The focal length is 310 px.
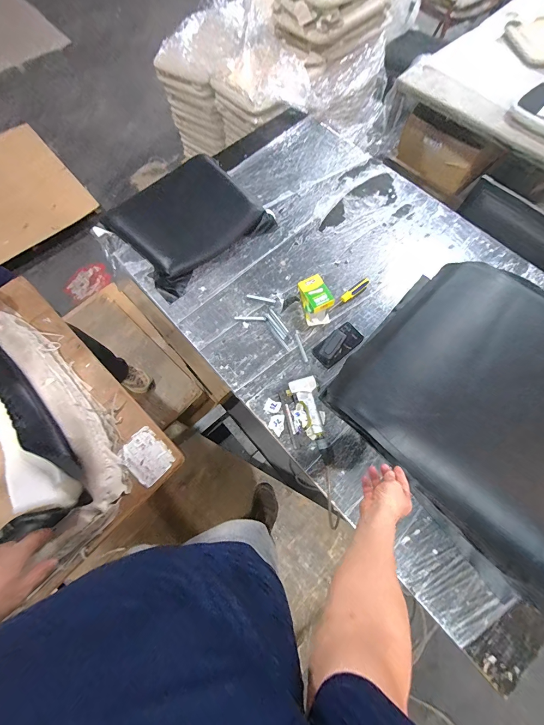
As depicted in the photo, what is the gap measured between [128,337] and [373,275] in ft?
4.164

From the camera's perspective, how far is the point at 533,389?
2.402 feet

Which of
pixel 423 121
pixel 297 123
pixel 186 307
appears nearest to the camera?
pixel 186 307

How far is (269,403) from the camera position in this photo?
949 millimetres

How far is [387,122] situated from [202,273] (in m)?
1.626

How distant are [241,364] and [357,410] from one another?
39.6 centimetres

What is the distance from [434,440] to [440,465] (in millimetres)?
56

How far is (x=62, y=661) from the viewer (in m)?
0.250

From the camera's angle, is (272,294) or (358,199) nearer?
(272,294)

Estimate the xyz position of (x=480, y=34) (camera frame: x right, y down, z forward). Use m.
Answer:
(1.147, -1.807, 1.712)

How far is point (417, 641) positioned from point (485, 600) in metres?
0.790

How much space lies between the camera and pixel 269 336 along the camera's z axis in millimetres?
1023

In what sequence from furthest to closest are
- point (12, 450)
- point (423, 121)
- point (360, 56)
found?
point (423, 121), point (360, 56), point (12, 450)

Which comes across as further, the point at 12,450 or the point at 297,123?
the point at 297,123

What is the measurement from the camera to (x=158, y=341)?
6.017 feet

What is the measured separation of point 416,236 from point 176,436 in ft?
4.211

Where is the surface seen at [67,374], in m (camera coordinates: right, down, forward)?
(-0.432, 0.025, 0.657)

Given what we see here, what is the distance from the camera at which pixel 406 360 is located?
818 mm

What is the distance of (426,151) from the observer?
6.320ft

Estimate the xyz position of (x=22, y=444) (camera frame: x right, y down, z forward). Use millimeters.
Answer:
(-441, 145, 549)

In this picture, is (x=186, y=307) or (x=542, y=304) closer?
(x=542, y=304)

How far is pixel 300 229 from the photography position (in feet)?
3.824

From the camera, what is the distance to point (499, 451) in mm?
708
